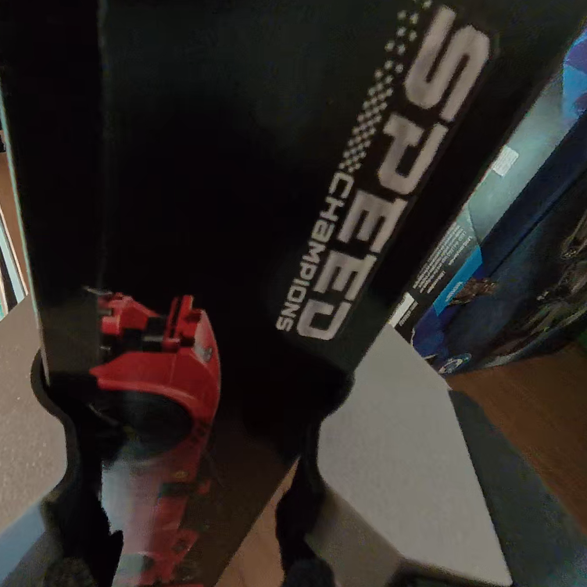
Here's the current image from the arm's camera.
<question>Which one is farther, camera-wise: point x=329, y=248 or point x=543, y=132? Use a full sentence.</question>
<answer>As for point x=329, y=248 and point x=543, y=132, the farther away is point x=543, y=132.</answer>
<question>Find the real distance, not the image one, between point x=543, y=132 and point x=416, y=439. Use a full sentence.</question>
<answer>The distance from point x=543, y=132 to point x=416, y=439 is 17.7cm.</answer>
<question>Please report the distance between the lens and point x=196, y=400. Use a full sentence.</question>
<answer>Along the camera's viewing axis, point x=196, y=400 is 8.1cm out.</answer>
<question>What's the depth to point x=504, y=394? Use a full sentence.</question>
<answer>Point x=504, y=394 has a depth from the camera of 37.0cm.</answer>
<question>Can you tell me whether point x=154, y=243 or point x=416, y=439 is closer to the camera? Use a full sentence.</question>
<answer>Weighing point x=154, y=243 against point x=416, y=439 for camera distance, the nearer is point x=154, y=243.</answer>
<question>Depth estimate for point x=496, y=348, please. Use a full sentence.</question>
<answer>Point x=496, y=348 lies at roughly 35.8cm from the camera.</answer>
